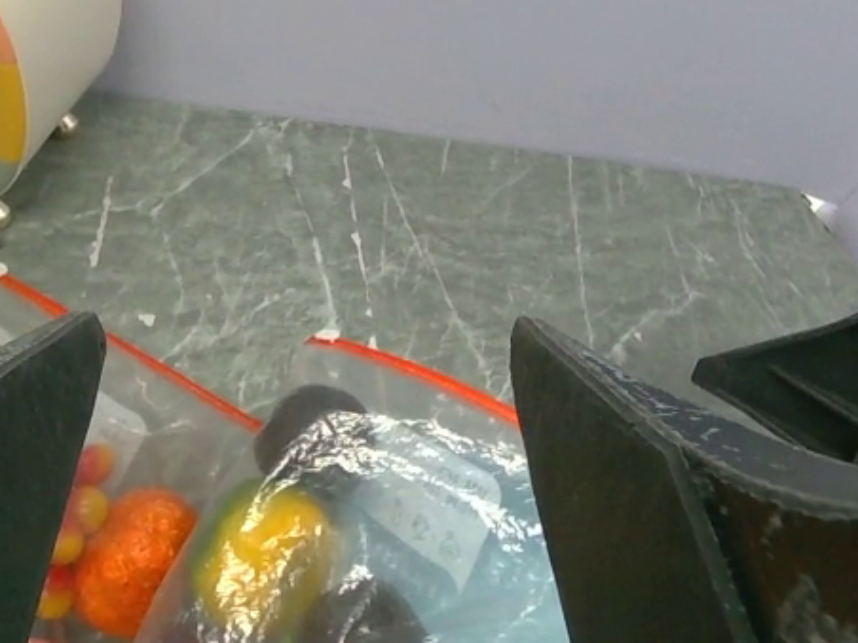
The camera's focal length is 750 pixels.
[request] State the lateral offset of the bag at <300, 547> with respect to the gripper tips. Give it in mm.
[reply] left 17mm
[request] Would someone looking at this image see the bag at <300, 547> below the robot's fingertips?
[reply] yes
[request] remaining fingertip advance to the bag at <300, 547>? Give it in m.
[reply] 0.034m
